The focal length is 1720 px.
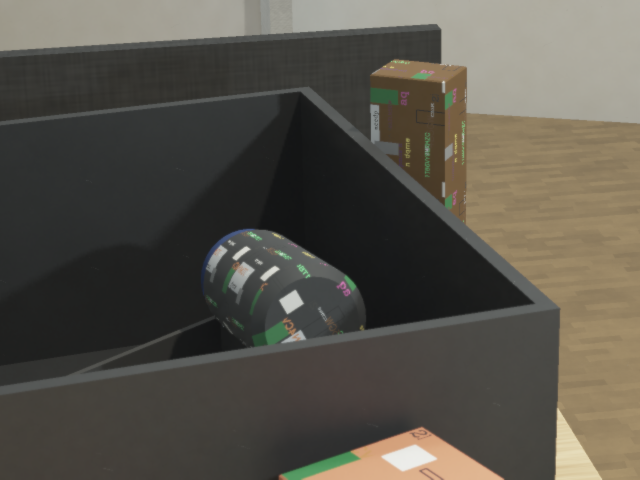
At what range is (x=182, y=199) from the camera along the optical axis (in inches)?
45.50

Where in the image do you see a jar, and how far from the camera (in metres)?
(277,291), 0.915 metres

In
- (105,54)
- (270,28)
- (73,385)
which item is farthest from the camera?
(270,28)

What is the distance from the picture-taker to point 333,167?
1104 mm

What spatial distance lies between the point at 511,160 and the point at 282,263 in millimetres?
3014

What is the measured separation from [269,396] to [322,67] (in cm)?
65.1

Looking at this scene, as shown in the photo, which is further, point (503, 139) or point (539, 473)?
point (503, 139)

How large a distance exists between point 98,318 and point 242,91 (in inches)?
11.66

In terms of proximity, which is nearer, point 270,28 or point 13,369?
point 13,369

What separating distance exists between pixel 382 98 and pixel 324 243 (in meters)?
0.132

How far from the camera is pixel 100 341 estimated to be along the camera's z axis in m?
1.173

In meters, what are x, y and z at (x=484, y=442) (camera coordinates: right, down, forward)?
(0.078, 0.096, 0.821)

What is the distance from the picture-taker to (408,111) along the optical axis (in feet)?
3.451

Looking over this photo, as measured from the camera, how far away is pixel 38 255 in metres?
1.138

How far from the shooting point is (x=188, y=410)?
76.7 cm

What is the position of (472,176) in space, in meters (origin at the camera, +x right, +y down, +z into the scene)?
(0.337, -0.140, 3.811)

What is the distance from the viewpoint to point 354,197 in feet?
3.507

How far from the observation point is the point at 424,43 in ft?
4.590
